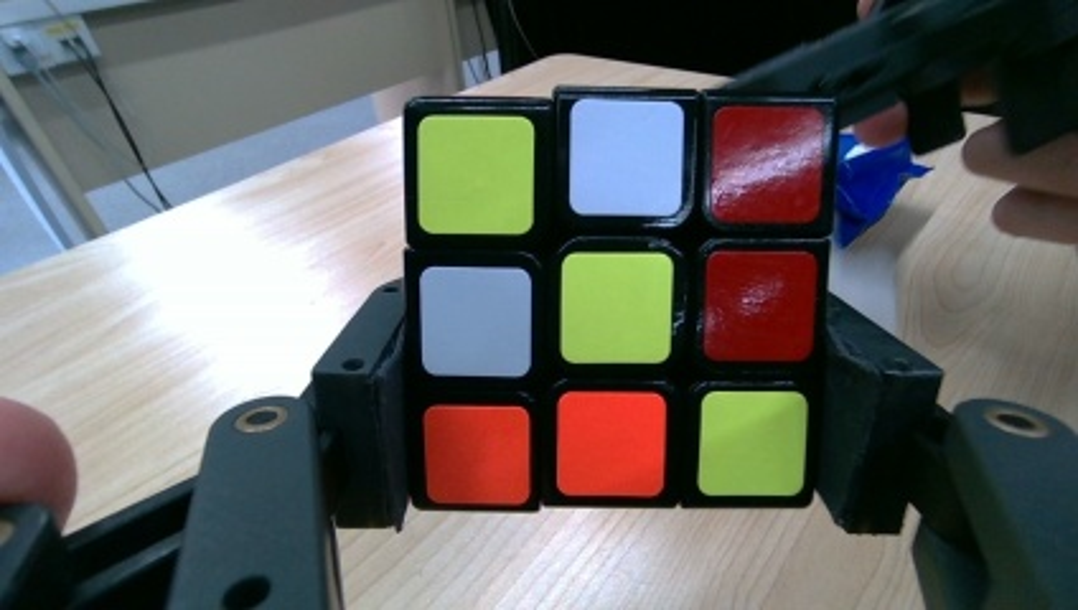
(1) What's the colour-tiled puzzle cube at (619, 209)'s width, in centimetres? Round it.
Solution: 6 centimetres.
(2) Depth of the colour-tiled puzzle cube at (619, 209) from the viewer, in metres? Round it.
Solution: 0.08 metres.
